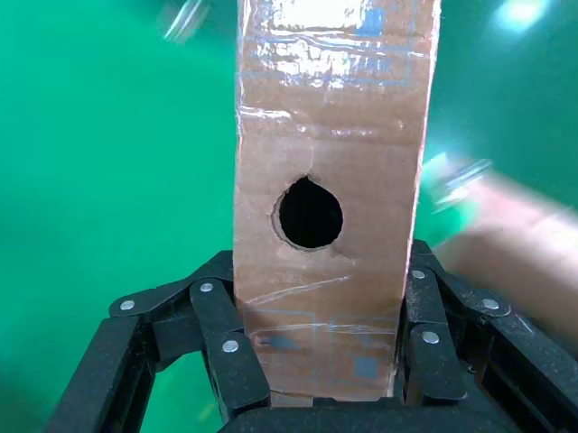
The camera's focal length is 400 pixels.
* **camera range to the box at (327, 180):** 10 cm.
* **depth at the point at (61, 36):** 61 cm.
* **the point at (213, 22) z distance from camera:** 58 cm.
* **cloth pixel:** Not found.
